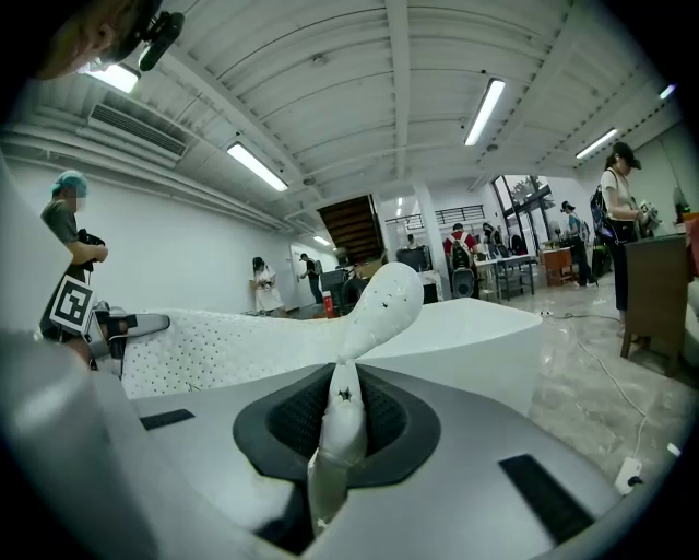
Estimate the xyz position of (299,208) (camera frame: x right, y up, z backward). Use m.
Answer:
(-1.112, 1.657, -3.520)

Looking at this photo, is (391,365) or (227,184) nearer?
(391,365)

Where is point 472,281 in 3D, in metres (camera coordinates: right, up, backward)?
(1.814, -0.010, -2.096)

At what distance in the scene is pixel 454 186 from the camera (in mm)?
4872

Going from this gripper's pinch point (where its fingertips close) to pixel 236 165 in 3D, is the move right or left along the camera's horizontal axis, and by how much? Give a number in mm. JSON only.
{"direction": "left", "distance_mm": 1677}

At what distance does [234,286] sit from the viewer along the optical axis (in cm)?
263.0

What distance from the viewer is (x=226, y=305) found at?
2.405m

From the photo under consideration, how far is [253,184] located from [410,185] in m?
3.013

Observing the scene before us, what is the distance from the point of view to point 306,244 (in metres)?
5.035

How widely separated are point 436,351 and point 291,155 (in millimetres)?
2813

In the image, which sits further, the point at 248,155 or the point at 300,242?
the point at 300,242

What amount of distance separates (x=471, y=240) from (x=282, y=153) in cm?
297.5

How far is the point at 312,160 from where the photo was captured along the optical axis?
227.5 centimetres

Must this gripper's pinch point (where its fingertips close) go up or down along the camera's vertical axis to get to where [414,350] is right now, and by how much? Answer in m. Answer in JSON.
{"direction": "down", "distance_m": 0.157}

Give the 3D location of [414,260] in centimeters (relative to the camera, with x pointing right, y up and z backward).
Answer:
(126.6, 38.6, -304.1)

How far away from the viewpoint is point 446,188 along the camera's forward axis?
4.970m

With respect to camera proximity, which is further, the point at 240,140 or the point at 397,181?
the point at 397,181

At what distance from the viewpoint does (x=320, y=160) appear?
7.592ft

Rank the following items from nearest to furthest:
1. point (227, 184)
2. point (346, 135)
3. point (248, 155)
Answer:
point (248, 155) → point (346, 135) → point (227, 184)

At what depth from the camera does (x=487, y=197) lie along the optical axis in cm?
430.7

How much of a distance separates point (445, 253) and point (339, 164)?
7.391 ft

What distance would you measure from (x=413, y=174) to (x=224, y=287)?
4.121 metres

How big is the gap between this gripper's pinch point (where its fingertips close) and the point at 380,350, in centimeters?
46.1

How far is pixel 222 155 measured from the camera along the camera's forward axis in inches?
63.70

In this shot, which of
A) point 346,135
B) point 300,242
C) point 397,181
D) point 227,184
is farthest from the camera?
point 300,242

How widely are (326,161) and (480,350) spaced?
303.5 centimetres

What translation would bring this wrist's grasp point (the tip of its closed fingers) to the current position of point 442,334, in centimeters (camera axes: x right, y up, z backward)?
(34.8, -13.9, -43.0)
